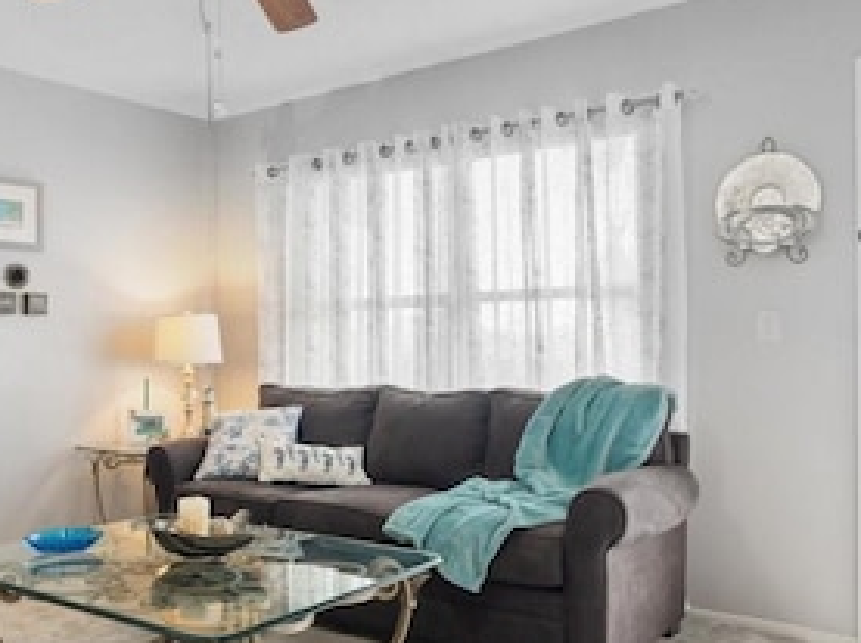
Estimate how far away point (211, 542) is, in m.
2.691
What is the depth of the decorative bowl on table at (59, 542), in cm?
291.6
